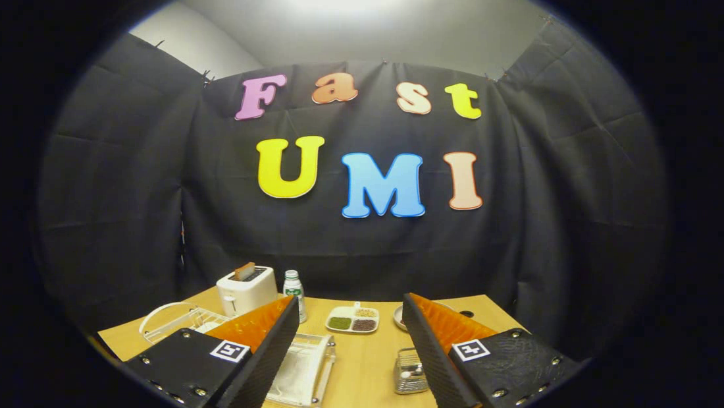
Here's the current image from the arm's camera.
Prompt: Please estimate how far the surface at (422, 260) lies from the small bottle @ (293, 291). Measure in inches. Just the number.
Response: 22.4

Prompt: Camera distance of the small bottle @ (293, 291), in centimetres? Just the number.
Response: 50.5

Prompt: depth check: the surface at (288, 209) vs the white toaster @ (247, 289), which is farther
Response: surface at (288, 209)

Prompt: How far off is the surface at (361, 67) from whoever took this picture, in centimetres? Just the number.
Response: 100.8

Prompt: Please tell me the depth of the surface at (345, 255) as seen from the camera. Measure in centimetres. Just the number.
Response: 86.4

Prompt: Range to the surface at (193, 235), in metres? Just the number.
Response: 0.833

